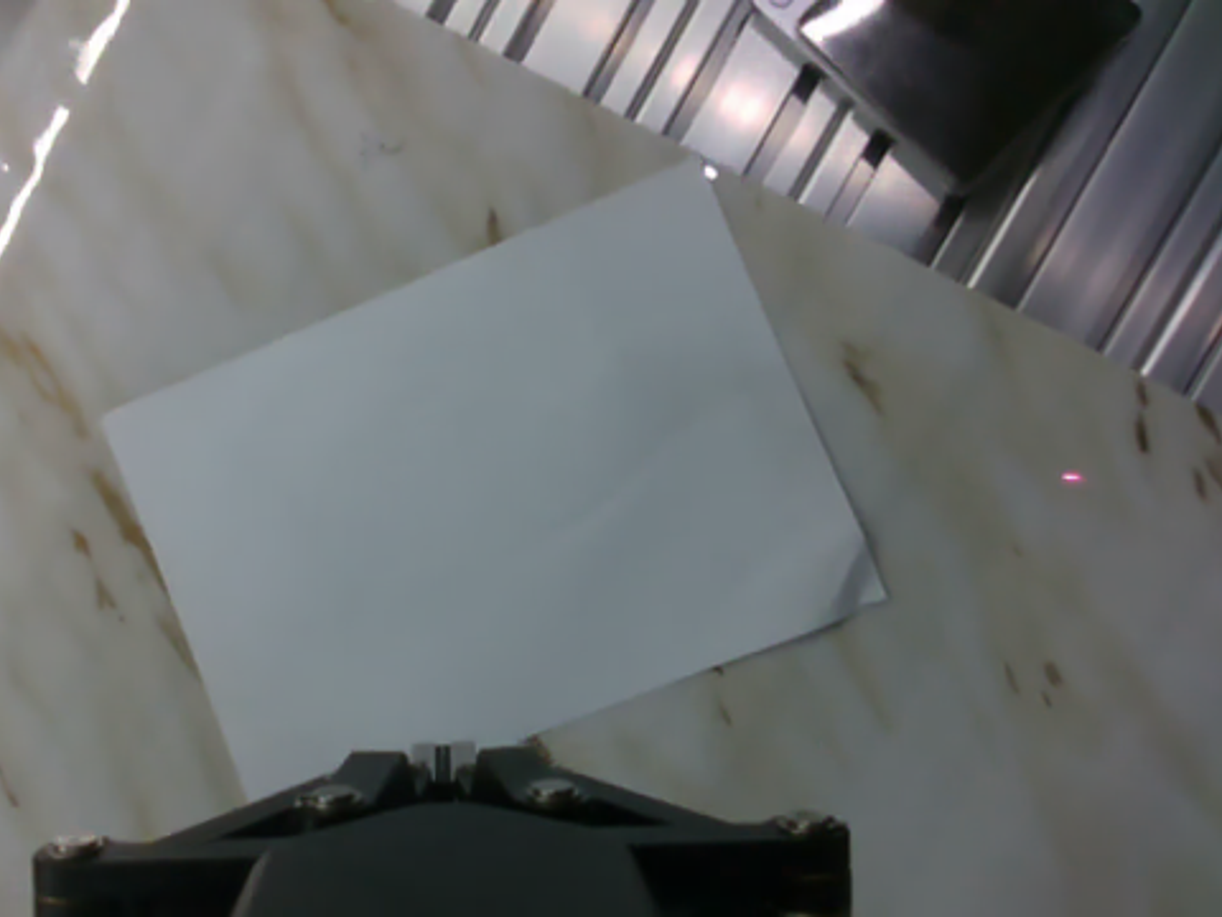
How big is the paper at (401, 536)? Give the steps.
True span: about 29.3 cm
Edges: (185, 623), (790, 380)
Apparent span = sqrt((790 - 185)^2 + (623 - 380)^2) = 652 px
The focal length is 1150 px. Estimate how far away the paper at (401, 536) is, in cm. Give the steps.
Depth = focal length * true span / apparent span = 1150 * 29.3 / 652 = 51.7 cm
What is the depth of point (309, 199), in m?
0.527
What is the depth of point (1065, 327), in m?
0.490
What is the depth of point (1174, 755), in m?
0.481
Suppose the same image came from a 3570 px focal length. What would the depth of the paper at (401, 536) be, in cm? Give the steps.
Depth = focal length * true span / apparent span = 3570 * 29.3 / 652 = 160.4 cm
